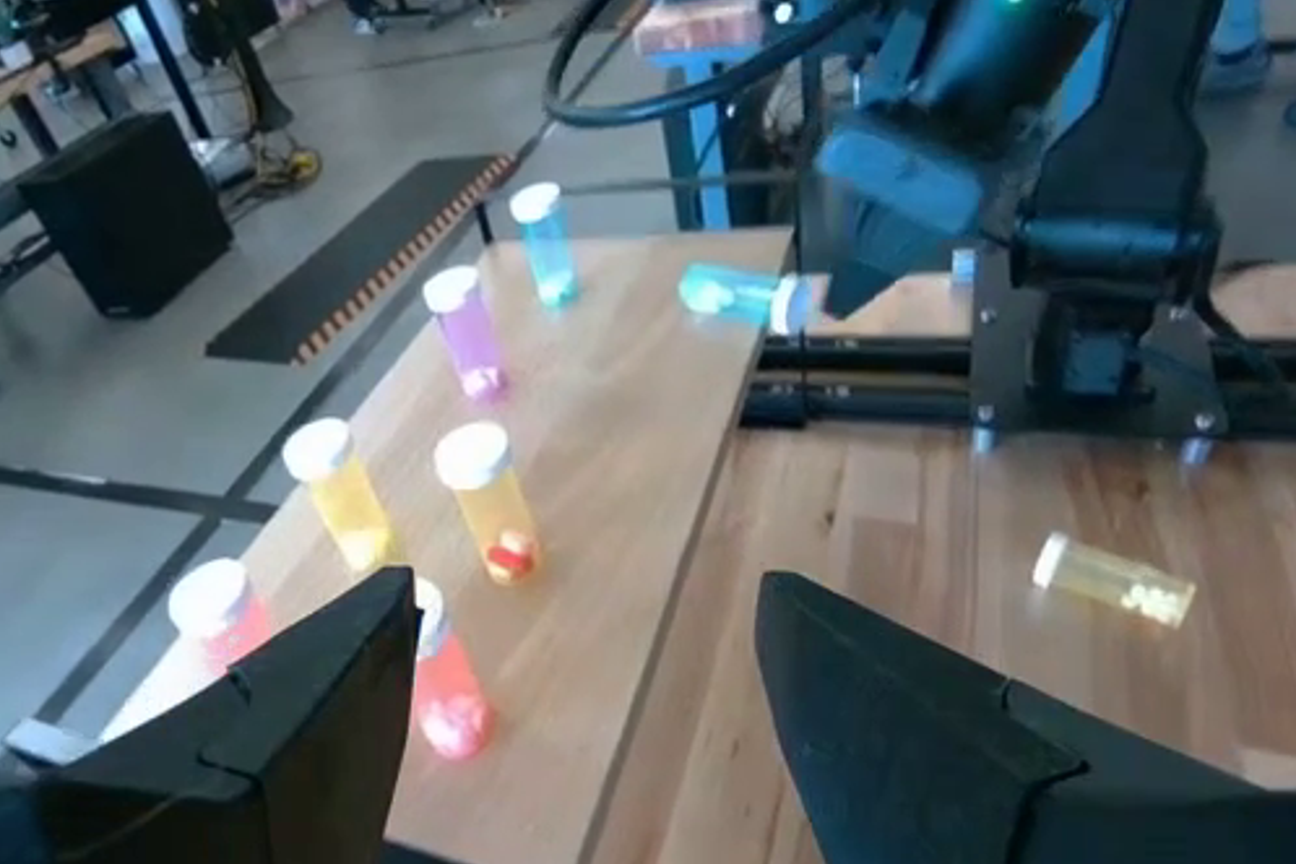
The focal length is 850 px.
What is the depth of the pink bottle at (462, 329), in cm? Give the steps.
True span ≈ 6.7 cm
Edges: (447, 268), (481, 399)
Apparent span = √((481 - 447)² + (399 - 268)²) = 135 px
Depth = focal length × true span / apparent span = 850 × 6.7 / 135 = 42.2 cm
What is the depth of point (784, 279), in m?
0.427
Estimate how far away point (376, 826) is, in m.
0.087
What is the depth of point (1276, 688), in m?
0.365
